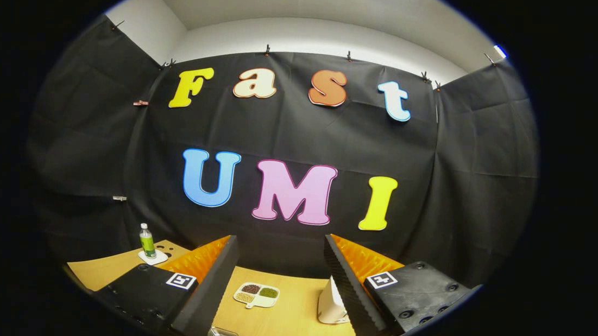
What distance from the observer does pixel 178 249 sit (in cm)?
73.1

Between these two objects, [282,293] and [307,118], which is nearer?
[282,293]

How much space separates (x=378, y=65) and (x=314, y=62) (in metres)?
0.370

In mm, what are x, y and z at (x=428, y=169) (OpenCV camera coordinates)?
(679, 13, 753)

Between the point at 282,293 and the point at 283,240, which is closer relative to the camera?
the point at 282,293

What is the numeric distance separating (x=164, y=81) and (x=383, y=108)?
1361 millimetres

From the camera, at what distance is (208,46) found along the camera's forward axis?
2.720 feet

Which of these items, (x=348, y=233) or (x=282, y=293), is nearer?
(x=282, y=293)

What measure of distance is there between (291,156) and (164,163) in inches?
28.10

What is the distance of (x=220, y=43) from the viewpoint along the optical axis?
0.830 m

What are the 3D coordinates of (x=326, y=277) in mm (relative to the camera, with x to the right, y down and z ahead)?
(154, 646, 751)

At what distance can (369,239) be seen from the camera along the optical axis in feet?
2.478

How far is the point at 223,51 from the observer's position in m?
0.827

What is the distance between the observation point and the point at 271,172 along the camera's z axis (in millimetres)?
762

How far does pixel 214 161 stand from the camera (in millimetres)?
777

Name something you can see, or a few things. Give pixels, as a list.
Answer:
- wooden table (285, 321)

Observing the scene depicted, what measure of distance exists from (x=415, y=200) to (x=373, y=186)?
0.894 feet

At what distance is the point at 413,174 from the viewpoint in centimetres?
75.4
